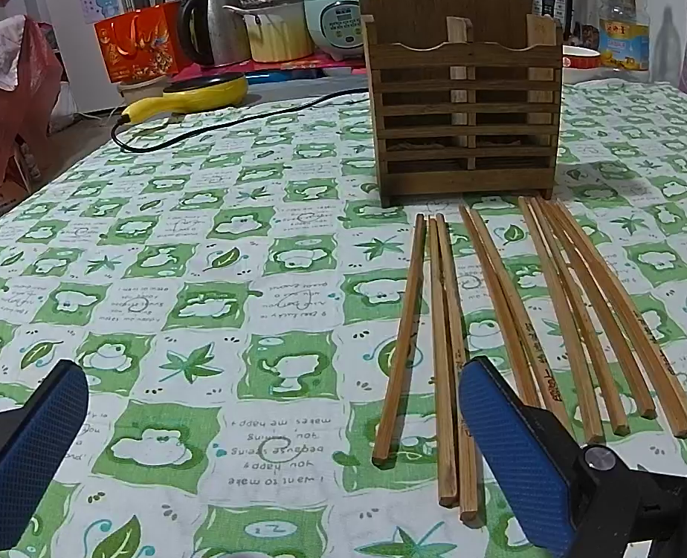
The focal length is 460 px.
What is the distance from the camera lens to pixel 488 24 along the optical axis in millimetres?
313

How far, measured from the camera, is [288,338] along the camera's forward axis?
8.64 inches

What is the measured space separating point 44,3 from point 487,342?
3112mm

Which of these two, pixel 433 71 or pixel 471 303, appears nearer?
pixel 471 303

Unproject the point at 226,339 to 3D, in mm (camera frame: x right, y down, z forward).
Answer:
(-57, 30, 220)

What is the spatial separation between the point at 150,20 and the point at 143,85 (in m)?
0.31

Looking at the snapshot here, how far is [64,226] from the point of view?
0.34 metres

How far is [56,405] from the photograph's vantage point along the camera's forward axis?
0.09m

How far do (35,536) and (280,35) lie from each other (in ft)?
3.46

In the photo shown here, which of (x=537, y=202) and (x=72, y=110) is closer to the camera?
(x=537, y=202)

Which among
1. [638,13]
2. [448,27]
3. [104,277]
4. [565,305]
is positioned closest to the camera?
[565,305]

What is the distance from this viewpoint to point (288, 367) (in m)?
0.20

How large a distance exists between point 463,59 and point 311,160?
18.6 centimetres

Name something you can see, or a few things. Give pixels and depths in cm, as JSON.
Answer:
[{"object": "chopsticks", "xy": [512, 316], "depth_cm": 22.1}, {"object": "tabletop", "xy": [155, 264], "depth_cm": 28.1}, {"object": "slatted wooden holder", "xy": [465, 101], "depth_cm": 29.6}]

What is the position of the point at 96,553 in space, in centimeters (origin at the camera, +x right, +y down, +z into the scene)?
(-8.0, 9.9, 12.0)

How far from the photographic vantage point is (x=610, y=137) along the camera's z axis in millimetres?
431

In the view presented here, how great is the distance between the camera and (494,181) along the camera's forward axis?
1.077 ft

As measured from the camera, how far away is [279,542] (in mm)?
133
